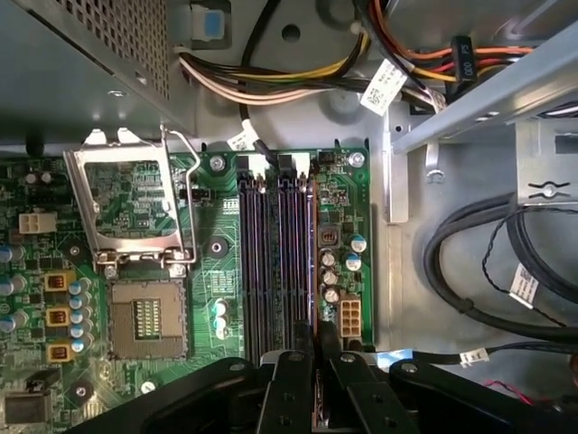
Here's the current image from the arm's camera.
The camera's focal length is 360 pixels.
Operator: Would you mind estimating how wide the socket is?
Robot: roughly 3.9 centimeters
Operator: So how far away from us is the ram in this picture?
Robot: roughly 17.8 centimeters
